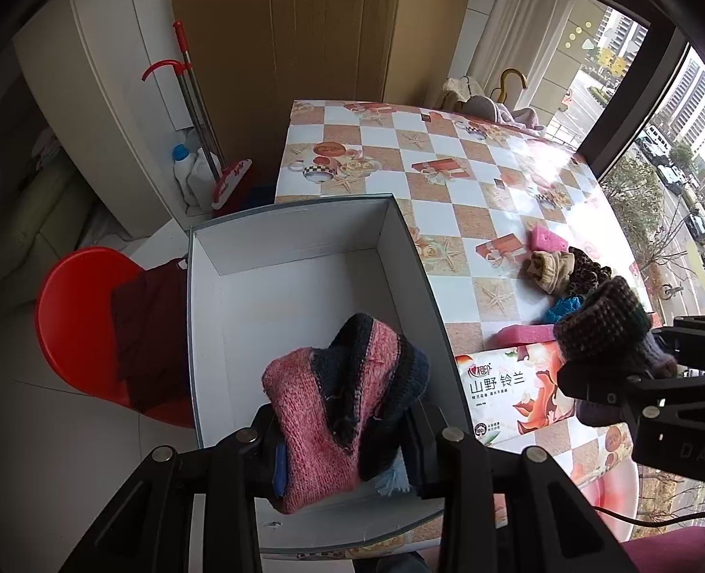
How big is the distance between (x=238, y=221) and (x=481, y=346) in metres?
0.303

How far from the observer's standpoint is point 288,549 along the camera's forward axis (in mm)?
136

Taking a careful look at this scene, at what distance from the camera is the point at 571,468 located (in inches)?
9.50

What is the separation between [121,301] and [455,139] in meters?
0.776

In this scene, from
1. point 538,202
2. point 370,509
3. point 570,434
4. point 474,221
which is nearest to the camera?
point 370,509

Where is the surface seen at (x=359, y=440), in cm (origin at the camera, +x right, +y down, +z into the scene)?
(0.2, 4.8, 8.1)

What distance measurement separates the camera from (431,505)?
0.173 metres

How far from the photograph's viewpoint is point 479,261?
372mm

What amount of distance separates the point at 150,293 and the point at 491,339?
65.3 centimetres

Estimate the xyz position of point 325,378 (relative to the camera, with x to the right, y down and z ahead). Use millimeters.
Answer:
(-8, 29, 87)

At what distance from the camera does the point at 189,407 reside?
0.498m

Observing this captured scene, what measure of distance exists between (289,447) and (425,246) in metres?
0.336

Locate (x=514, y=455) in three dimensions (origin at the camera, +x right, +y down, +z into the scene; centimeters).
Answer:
(5.0, 5.0, 6.6)

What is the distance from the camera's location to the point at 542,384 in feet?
0.775

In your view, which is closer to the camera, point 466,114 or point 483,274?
point 483,274

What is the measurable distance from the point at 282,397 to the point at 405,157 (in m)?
0.462

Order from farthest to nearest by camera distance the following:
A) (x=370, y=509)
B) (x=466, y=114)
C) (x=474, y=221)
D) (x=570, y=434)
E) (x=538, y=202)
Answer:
(x=466, y=114) → (x=538, y=202) → (x=474, y=221) → (x=570, y=434) → (x=370, y=509)

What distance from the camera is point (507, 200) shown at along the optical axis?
17.15 inches

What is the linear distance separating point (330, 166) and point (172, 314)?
44.0cm

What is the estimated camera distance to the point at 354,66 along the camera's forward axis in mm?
586

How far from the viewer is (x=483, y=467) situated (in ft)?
0.193

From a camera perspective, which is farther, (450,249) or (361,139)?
(361,139)

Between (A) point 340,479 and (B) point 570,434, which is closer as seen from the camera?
(A) point 340,479
